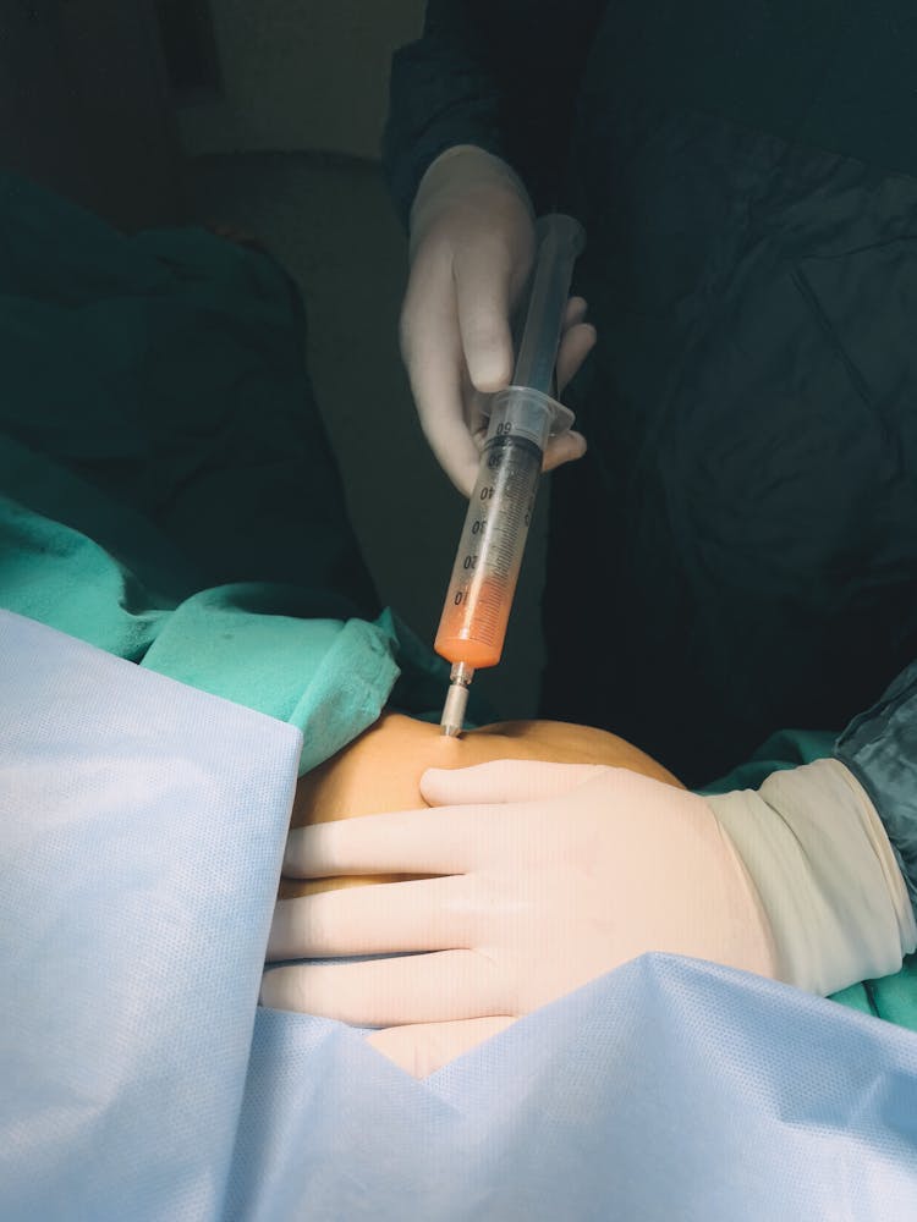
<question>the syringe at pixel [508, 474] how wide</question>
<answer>2.6 centimeters, roughly.</answer>
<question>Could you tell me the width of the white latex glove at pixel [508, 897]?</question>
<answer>I'd put it at 8.8 centimeters.</answer>
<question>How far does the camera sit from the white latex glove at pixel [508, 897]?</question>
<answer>It's 48.8 centimeters away.</answer>
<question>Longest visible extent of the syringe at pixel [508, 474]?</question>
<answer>It's about 23.2 centimeters long.</answer>
